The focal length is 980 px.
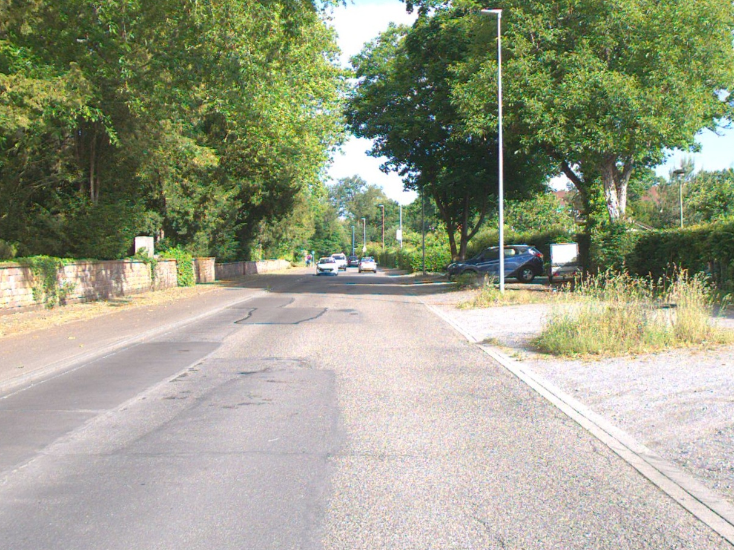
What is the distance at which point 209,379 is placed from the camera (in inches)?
469

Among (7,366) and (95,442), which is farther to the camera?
(7,366)

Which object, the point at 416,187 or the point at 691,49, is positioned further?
the point at 416,187

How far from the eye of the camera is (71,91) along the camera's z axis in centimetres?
2285

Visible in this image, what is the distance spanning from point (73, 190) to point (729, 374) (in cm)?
3087

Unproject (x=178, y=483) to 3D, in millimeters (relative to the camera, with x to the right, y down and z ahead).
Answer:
(-1268, 1336, 6632)

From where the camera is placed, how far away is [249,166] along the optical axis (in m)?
67.5

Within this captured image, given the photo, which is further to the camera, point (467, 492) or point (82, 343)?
point (82, 343)

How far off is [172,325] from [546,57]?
15.8m

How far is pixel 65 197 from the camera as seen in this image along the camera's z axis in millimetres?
38008

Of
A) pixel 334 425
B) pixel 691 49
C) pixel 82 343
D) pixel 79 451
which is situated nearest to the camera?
pixel 79 451

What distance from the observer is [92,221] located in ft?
112

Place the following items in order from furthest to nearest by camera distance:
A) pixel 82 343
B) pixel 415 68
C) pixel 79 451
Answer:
pixel 415 68, pixel 82 343, pixel 79 451

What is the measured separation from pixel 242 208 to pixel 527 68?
39.5 meters

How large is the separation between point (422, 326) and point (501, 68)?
12644mm

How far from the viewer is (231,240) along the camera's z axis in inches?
2677

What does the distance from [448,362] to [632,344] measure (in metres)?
2.71

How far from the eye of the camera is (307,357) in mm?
14665

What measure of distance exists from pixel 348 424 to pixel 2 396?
13.7 feet

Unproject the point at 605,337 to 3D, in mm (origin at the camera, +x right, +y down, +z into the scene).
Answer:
(3513, 882, 14344)

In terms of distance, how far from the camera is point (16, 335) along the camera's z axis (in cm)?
1848

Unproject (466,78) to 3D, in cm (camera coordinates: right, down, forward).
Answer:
(392, -742, 3851)

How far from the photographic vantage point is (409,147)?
47.8 meters
